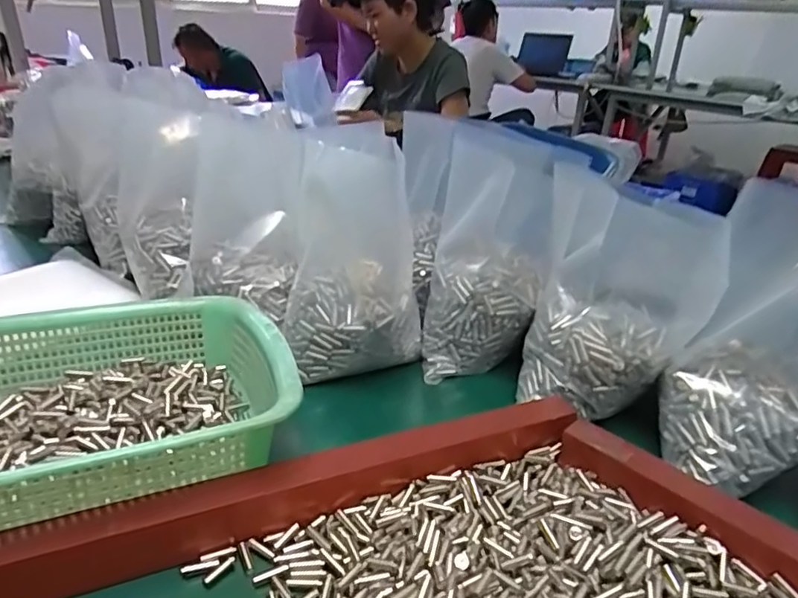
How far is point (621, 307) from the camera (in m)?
0.423
